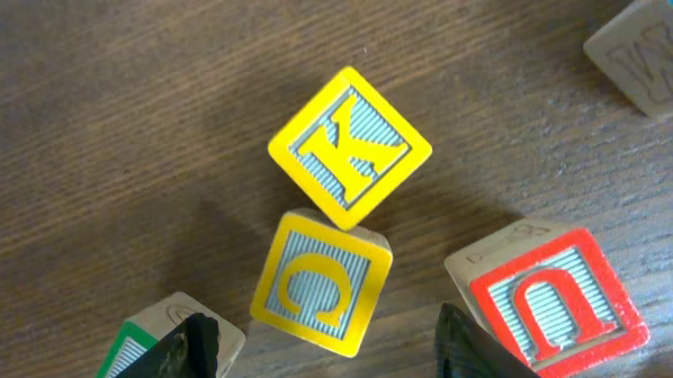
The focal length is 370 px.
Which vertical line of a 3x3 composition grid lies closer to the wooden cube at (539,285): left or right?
Right
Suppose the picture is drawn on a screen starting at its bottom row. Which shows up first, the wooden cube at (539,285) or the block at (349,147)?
The wooden cube
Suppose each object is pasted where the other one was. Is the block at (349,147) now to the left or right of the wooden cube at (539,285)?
Right
